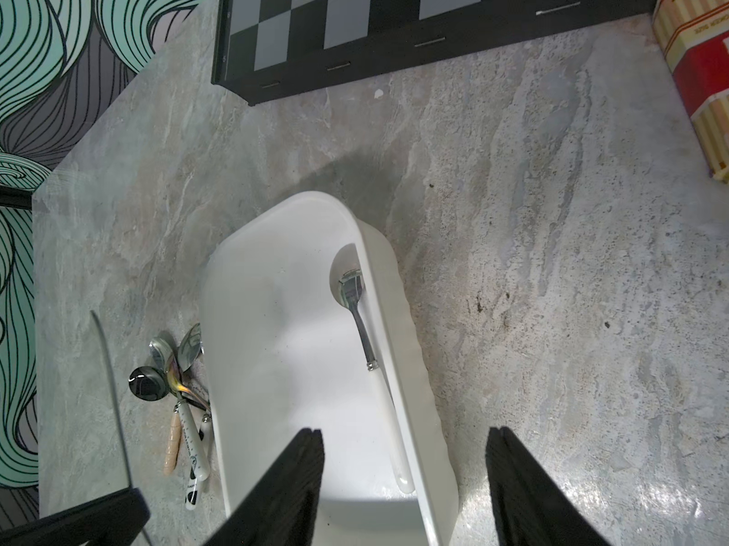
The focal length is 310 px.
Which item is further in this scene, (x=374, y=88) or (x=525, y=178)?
(x=374, y=88)

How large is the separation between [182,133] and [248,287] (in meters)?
0.22

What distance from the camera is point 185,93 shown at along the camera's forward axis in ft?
1.26

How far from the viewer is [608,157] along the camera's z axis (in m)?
0.16

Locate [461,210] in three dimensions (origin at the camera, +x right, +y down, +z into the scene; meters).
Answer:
(0.068, -0.040, 0.206)

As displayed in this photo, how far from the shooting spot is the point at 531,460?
75mm

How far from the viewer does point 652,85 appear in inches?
5.89

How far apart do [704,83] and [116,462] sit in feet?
2.17

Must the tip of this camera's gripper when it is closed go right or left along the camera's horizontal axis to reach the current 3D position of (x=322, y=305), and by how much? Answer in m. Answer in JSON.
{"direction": "left", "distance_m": 0.045}

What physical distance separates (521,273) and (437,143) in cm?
10.5

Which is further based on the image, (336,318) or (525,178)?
(336,318)

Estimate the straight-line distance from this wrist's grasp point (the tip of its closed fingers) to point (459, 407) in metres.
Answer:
0.12

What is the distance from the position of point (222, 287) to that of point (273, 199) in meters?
0.09

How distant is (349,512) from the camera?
0.806ft

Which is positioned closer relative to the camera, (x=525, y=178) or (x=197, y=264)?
(x=525, y=178)

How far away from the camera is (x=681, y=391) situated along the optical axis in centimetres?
14.1

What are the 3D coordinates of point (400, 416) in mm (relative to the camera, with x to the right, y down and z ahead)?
(19, 68, 156)

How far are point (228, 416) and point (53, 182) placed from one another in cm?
57.9

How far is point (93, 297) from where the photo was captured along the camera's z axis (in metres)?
0.49

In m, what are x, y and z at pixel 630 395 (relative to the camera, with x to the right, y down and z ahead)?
(0.144, 0.062, 0.152)

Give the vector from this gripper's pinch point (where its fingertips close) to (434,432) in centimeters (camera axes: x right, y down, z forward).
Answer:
(3.3, 4.2, 9.0)

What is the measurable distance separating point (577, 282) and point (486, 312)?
0.181ft

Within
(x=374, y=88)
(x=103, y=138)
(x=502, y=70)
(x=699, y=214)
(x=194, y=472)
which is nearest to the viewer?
(x=699, y=214)

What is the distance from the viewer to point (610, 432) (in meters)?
0.16

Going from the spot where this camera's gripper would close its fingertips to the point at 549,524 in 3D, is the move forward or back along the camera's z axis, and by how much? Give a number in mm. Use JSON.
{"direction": "back", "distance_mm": 38}

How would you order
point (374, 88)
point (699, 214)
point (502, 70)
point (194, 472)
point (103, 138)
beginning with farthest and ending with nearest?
point (103, 138), point (194, 472), point (374, 88), point (502, 70), point (699, 214)

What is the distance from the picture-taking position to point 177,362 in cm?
38.3
